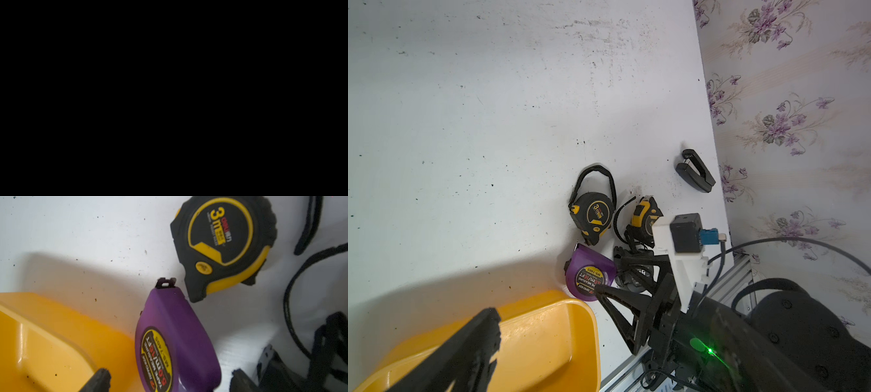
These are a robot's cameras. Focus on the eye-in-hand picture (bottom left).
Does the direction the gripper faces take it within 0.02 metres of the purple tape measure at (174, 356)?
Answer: yes
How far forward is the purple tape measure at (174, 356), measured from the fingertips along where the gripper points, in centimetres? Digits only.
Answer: 1.0
